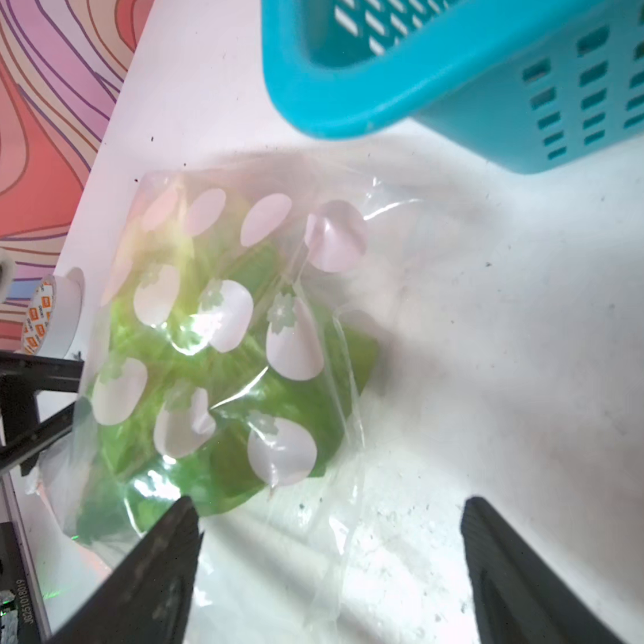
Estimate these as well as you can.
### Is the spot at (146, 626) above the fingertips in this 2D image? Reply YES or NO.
NO

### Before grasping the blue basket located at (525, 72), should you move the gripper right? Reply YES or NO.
YES

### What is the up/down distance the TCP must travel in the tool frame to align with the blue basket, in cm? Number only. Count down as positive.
-9.1

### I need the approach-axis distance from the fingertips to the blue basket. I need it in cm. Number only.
3.6

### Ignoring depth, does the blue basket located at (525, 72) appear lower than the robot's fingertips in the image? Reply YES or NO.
NO

